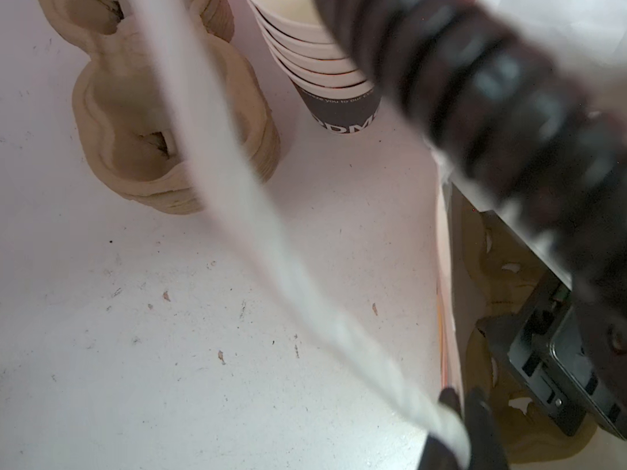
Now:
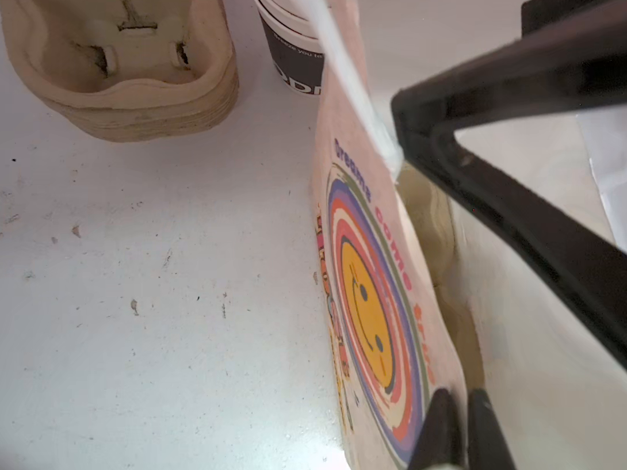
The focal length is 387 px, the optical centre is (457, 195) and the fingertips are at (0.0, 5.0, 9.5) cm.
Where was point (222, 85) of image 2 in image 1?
[263, 148]
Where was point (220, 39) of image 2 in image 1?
[254, 107]
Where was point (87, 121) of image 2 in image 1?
[156, 204]
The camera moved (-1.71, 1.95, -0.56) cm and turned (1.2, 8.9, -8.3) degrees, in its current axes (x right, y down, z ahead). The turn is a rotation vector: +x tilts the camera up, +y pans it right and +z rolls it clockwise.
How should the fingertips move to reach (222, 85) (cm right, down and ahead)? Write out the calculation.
In image 1: (263, 148)
Lens distortion: small, but non-square pixels can throw off triangulation
Depth ≈ 25.7 cm
Right of the camera ≈ -15.6 cm
Down from the camera ≈ -6.8 cm
Offset = (right, down, depth) - fingertips = (-15.6, -6.8, 25.7) - (0.0, 5.0, 9.5) = (-15.6, -11.8, 16.2) cm
If I closed now, would that point be between the fingertips? no
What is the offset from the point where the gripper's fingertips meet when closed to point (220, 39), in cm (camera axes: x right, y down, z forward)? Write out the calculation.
In image 1: (254, 107)
Lens distortion: small, but non-square pixels can throw off triangulation
Depth ≈ 25.4 cm
Right of the camera ≈ -15.6 cm
Down from the camera ≈ -9.6 cm
Offset = (right, down, depth) - fingertips = (-15.6, -9.6, 25.4) - (0.0, 5.0, 9.5) = (-15.6, -14.6, 15.9) cm
If I closed now, would that point be between the fingertips? no
